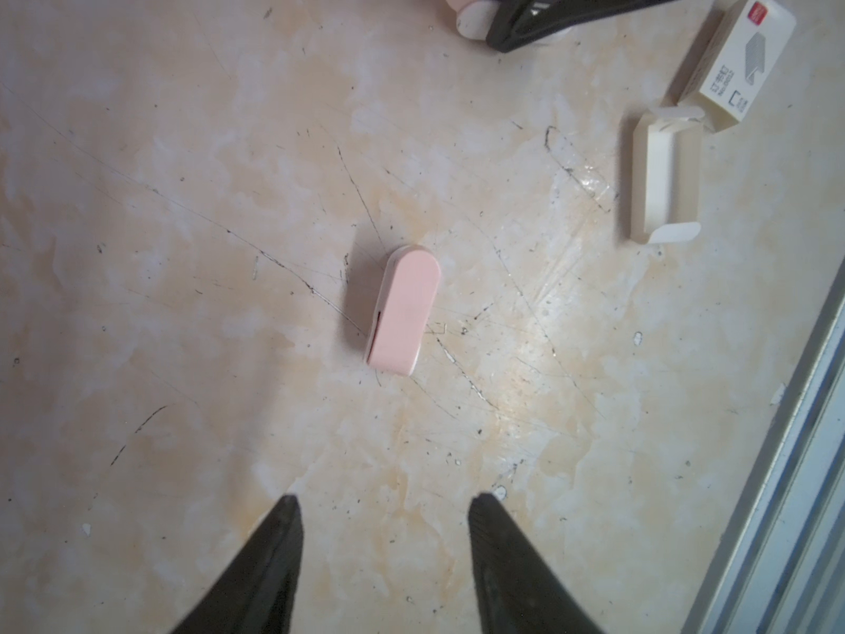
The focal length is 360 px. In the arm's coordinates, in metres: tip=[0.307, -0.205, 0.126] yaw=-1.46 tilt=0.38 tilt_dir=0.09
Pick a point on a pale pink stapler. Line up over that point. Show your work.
Pale pink stapler: at (409, 285)
Going straight down, the gripper lands at: (381, 386)
Offset right in the picture ≈ 0.013 m
Offset up in the picture ≈ 0.057 m
Picture right, in the arm's axes = (cos(yaw), sin(yaw)) = (cos(-1.46), sin(-1.46)) = (0.111, -0.994)
Picture up, in the arm's axes = (-sin(yaw), cos(yaw)) = (0.994, 0.111)
Move = offset right × picture right + offset up × picture up = 0.013 × (0.111, -0.994) + 0.057 × (0.994, 0.111) = (0.058, -0.007) m
Target = tip + move = (0.307, -0.205) + (0.058, -0.007) = (0.365, -0.212) m
Length of the move = √(0.058² + (-0.007)²) = 0.058 m
Lined up before the move (within 0.02 m)? 0.058 ≥ 0.02, so no
